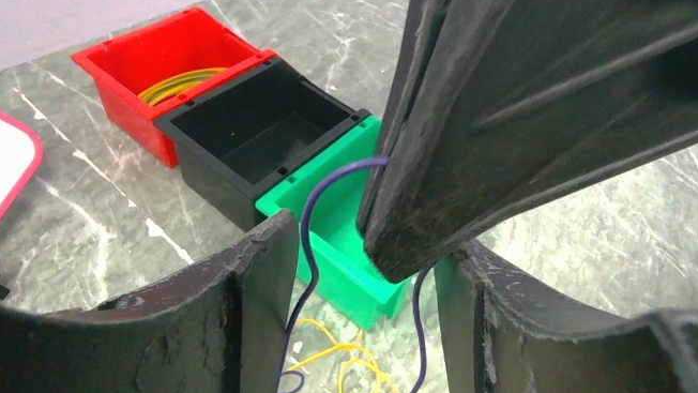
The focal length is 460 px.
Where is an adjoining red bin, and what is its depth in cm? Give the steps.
Pixel: (186, 42)
Opposite edges: (113, 122), (209, 15)
Apparent size = sqrt((209 - 113)^2 + (122 - 15)^2) = 144 px
Actual size: about 15.5 cm
Depth = focal length * actual size / apparent size = 460 * 15.5 / 144 = 49.5 cm
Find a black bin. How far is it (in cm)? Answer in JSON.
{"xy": [253, 127], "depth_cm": 47.4}
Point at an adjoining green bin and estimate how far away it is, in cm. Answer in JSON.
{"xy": [366, 298], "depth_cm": 33.0}
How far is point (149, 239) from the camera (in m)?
0.39
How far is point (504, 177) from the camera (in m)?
0.09
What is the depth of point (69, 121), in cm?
46.3
